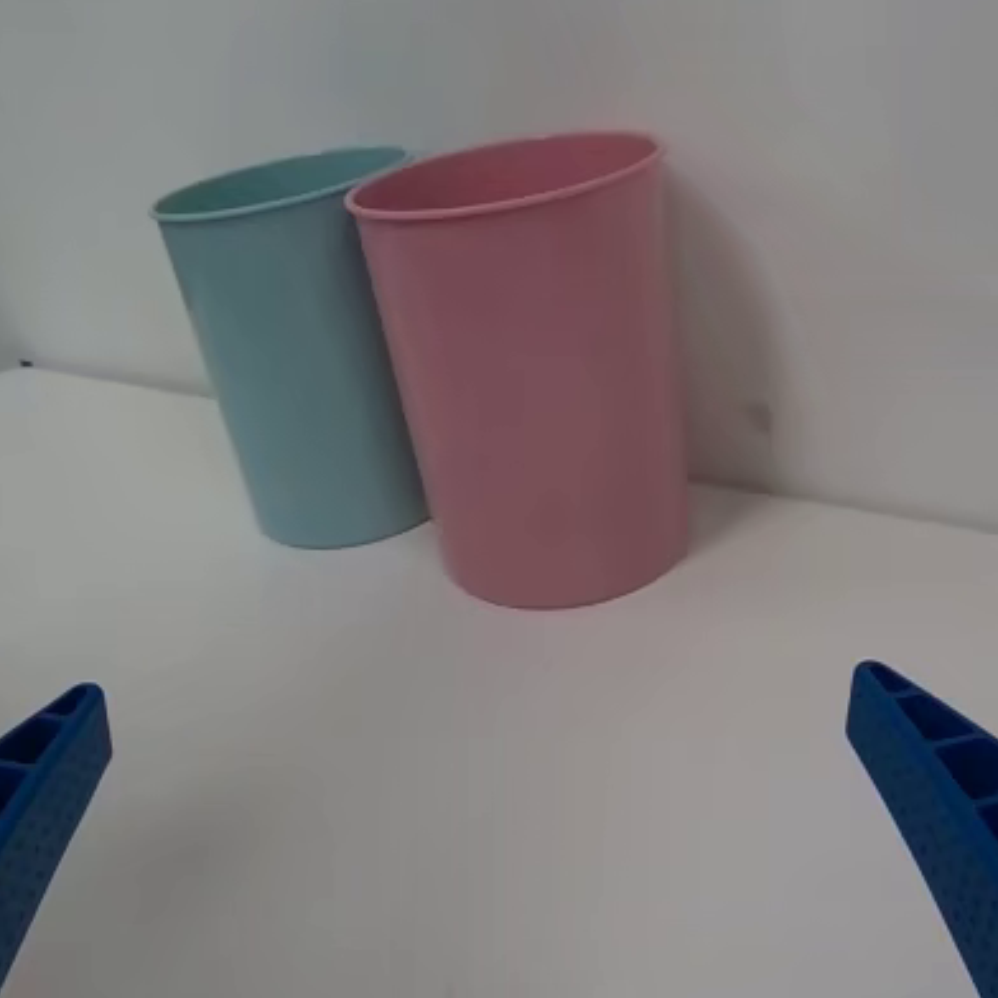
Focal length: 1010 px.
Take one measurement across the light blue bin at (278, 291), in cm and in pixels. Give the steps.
Real size ≈ 26.4 cm
Edges: (278, 161), (300, 544)
Size in pixels = √((300 - 278)² + (544 - 161)²) = 384 px
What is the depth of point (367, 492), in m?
0.626
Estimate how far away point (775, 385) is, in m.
0.586
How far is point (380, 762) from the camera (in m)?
0.457
